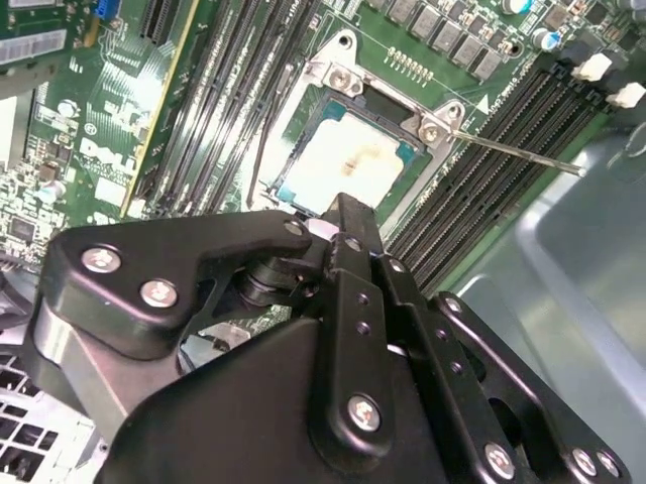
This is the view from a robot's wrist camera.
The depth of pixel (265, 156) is 187 mm.
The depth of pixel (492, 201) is 196 mm.
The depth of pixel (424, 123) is 174 mm.
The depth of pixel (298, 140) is 183 mm.
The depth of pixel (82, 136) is 184 mm.
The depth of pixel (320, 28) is 159 mm.
